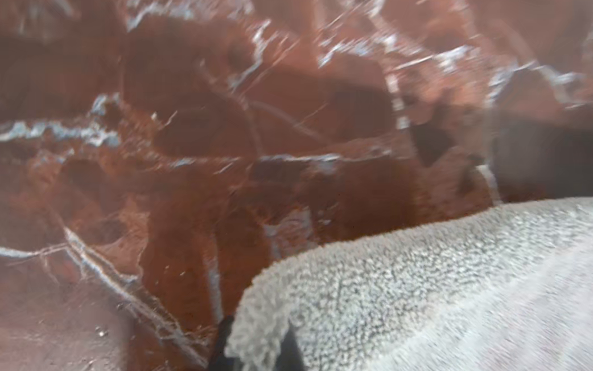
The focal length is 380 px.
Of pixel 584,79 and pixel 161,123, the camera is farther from pixel 584,79.
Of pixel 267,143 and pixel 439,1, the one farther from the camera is pixel 439,1.
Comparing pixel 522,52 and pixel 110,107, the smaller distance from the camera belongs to pixel 110,107.
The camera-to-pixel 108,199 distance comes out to 0.153 metres.
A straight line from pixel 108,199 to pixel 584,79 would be 0.294 metres long.
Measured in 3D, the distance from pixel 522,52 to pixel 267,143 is 0.171 metres.
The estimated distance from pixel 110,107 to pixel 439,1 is 0.178 metres.
